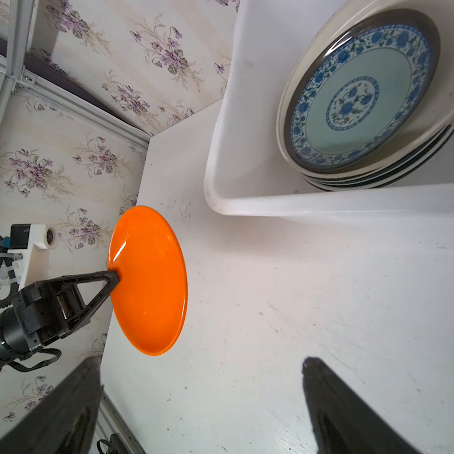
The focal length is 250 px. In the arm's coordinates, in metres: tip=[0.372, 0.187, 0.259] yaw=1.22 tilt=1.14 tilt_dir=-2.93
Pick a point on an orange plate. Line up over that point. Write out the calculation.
Orange plate: pixel (145, 252)
Spot straight below the gripper: (393, 351)
Error right in the picture ≈ -0.163 m
Error up in the picture ≈ 0.097 m
Picture right, in the arm's axes = (cos(yaw), sin(yaw)) = (cos(1.22), sin(1.22)) = (0.344, 0.939)
Picture up, in the arm's axes = (-sin(yaw), cos(yaw)) = (-0.939, 0.344)
Move = error right · picture right + error up · picture up = -0.163 · (0.344, 0.939) + 0.097 · (-0.939, 0.344) = (-0.147, -0.120) m
Goal = tip + move = (0.372, 0.187) + (-0.147, -0.120) = (0.225, 0.067) m
Length of the move = √((-0.147)² + (-0.120)²) = 0.190 m
Lined up before the move (within 0.02 m)? 0.190 ≥ 0.02, so no
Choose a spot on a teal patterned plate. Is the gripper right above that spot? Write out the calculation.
Teal patterned plate: pixel (364, 84)
Spot straight below the gripper: (393, 351)
Error right in the picture ≈ 0.055 m, ignoring height (the point only appears left of the landing spot because of the viewpoint)
Error up in the picture ≈ 0.237 m
Picture right, in the arm's axes = (cos(yaw), sin(yaw)) = (cos(1.22), sin(1.22)) = (0.344, 0.939)
Picture up, in the arm's axes = (-sin(yaw), cos(yaw)) = (-0.939, 0.344)
Move = error right · picture right + error up · picture up = 0.055 · (0.344, 0.939) + 0.237 · (-0.939, 0.344) = (-0.204, 0.133) m
Goal = tip + move = (0.372, 0.187) + (-0.204, 0.133) = (0.168, 0.320) m
Length of the move = √((-0.204)² + 0.133²) = 0.244 m
Lined up (within 0.02 m)? 0.244 ≥ 0.02, so no
